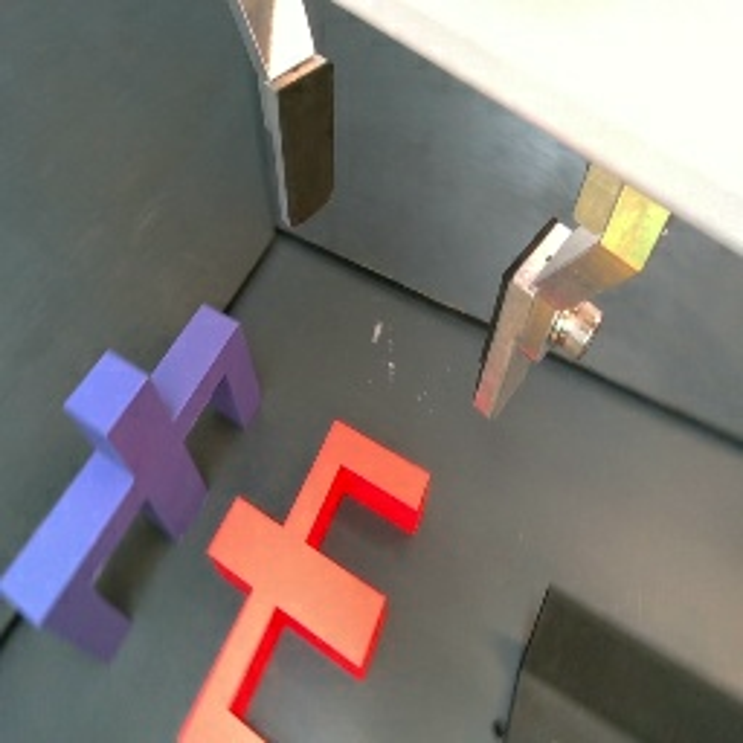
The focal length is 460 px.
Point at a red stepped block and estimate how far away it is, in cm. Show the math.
Position in the image: (291, 584)
Endpoints: (218, 567), (382, 625)
Size in pixels = sqrt((382 - 218)^2 + (625 - 567)^2) = 174 px
True size ≈ 9.7 cm
Distance = focal length * true size / size in pixels = 460 * 9.7 / 174 = 25.6 cm
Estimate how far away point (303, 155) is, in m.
0.164
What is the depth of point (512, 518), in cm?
29.8
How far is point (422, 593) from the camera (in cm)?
27.7
